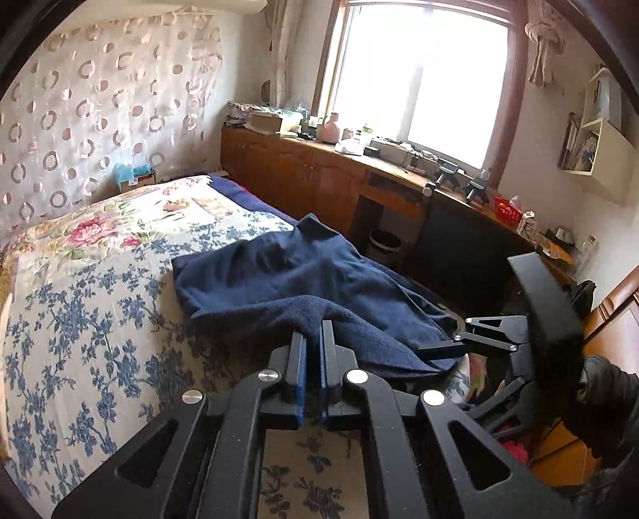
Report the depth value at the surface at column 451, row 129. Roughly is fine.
1.3m
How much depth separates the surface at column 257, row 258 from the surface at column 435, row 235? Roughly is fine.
0.5m
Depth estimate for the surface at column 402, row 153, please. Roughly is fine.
1.4m
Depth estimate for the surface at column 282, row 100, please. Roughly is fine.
1.8m
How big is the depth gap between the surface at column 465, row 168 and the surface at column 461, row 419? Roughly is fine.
1.2m
